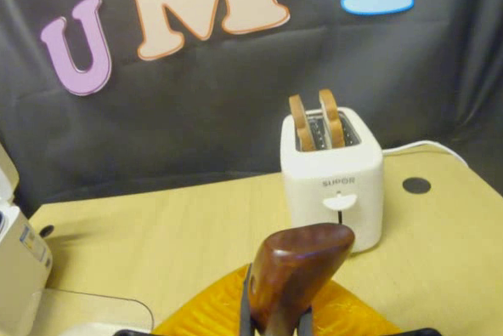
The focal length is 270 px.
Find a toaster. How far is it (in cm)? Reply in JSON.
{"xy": [333, 180], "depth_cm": 28.9}
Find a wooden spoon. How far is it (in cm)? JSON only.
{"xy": [291, 278], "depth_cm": 7.9}
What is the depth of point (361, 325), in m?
0.082
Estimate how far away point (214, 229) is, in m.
0.456
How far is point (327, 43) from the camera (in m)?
0.543
